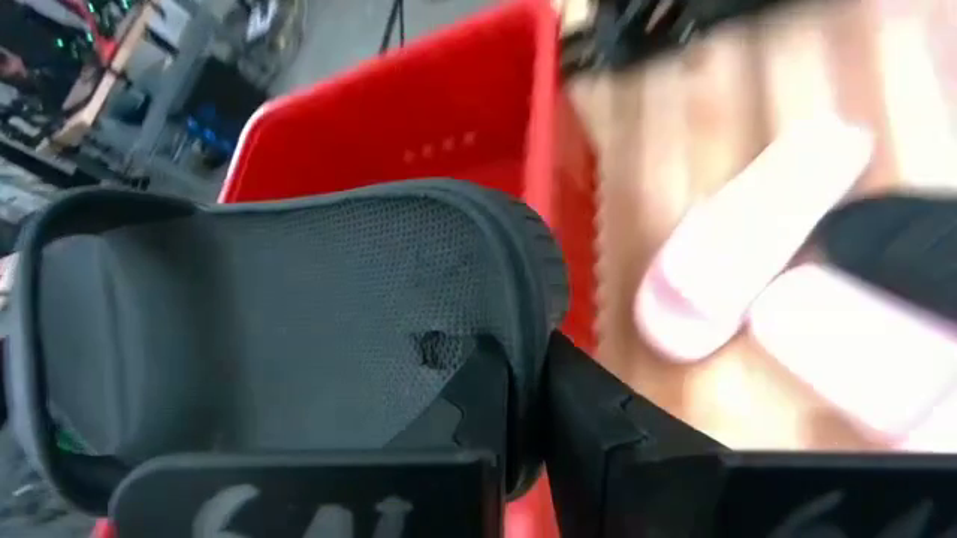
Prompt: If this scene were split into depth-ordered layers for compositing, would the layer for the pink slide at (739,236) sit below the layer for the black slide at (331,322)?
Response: Yes

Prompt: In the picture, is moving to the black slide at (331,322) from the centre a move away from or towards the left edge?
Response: Towards

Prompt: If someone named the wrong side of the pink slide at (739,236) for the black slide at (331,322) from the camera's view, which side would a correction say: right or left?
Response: Left

